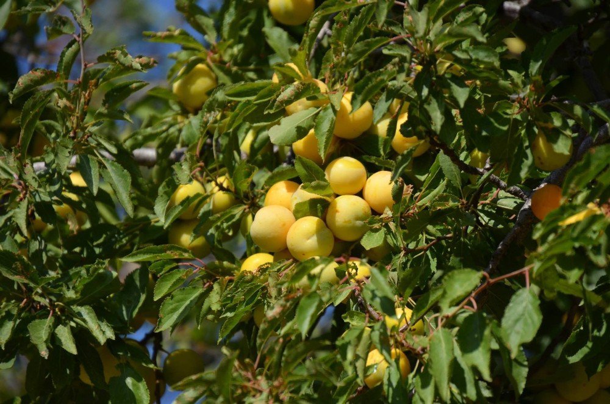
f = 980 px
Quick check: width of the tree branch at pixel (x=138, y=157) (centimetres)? ~1.0 centimetres
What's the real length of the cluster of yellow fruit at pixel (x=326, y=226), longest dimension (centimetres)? ~10.0 centimetres
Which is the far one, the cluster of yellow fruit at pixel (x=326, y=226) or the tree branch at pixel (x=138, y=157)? the tree branch
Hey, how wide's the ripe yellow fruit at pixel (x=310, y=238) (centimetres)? ~2.7 centimetres
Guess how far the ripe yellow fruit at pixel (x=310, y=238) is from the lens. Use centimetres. ~55.5 centimetres
